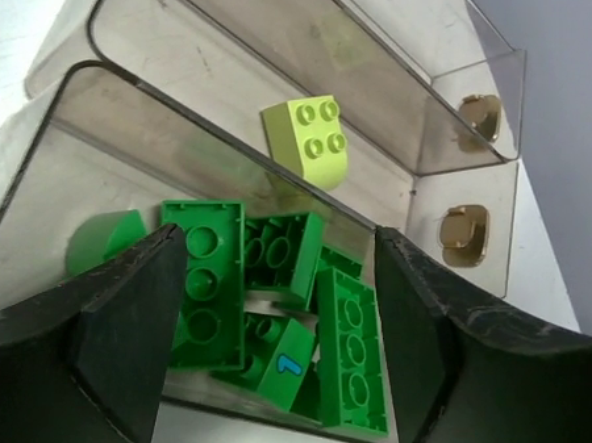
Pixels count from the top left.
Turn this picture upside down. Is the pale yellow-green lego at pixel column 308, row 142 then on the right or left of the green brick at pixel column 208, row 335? left
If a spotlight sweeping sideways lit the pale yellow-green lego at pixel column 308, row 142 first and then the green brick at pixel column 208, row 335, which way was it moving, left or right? left
